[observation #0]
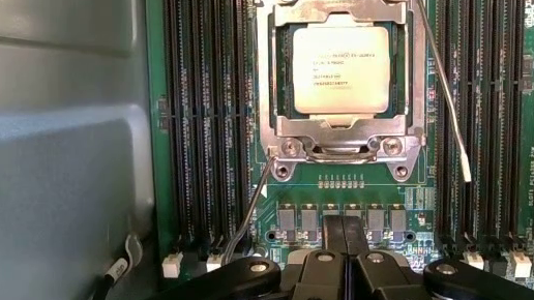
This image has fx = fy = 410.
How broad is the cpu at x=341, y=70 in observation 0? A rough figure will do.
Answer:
Around 4 centimeters.
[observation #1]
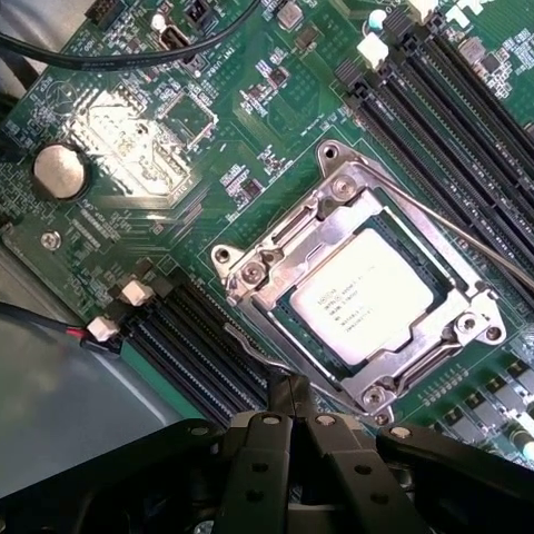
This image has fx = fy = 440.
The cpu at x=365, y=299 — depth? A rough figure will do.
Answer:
Around 16 centimeters.
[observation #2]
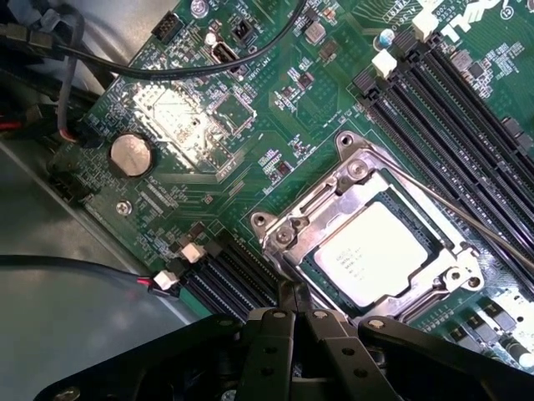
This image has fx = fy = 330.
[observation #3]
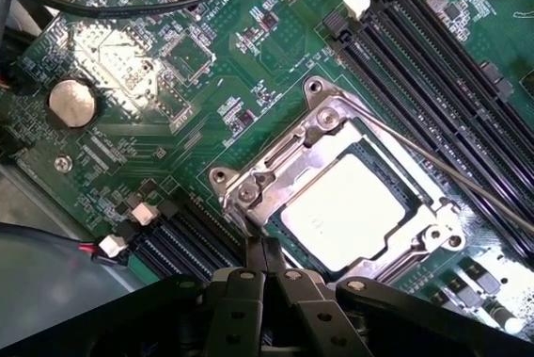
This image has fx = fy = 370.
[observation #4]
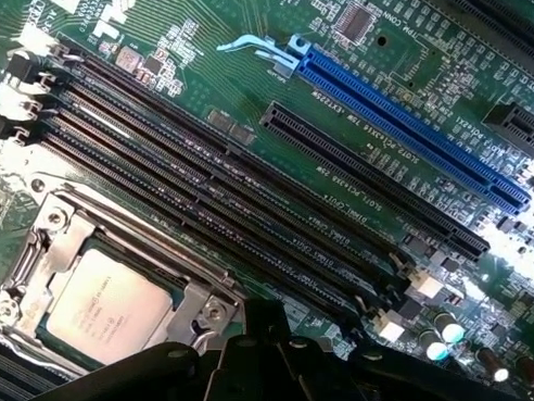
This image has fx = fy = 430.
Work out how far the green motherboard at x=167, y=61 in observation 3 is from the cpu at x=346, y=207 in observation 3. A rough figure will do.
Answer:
Around 10 centimeters.
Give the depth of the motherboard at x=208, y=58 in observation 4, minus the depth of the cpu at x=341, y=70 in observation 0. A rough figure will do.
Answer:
-4 centimeters.
